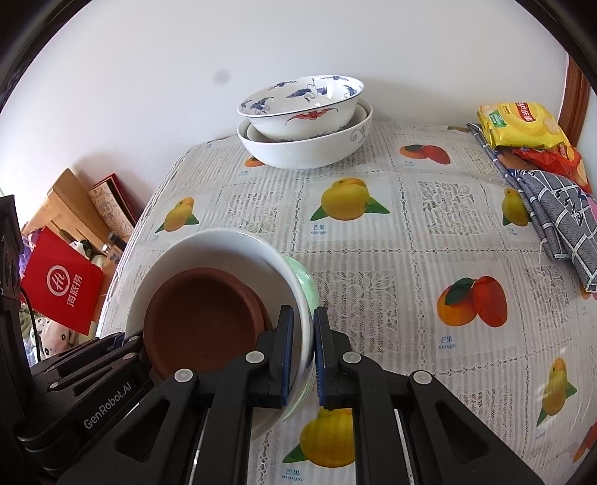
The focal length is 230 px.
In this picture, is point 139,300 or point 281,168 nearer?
point 139,300

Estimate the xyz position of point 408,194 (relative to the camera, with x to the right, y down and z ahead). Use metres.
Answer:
(0.127, -0.072, 0.251)

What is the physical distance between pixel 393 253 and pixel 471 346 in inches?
4.75

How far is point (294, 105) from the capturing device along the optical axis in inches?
13.28

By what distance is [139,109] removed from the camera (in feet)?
1.167

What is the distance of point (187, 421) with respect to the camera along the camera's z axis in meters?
0.049

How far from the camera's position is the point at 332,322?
194 millimetres

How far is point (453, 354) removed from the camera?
15.3 cm

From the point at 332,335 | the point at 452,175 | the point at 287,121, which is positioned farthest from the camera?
the point at 452,175

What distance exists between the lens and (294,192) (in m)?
0.288

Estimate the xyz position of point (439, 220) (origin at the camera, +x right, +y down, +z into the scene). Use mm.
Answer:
(156, -39, 229)

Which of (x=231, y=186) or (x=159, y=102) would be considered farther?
(x=159, y=102)

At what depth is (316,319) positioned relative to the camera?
98 mm

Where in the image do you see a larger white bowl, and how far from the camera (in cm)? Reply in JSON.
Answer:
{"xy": [306, 149], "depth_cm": 24.7}

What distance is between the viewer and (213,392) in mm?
64

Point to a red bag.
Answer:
(60,284)

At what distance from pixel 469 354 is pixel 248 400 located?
0.626 ft

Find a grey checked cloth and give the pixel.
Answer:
(560, 213)

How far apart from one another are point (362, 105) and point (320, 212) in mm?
187
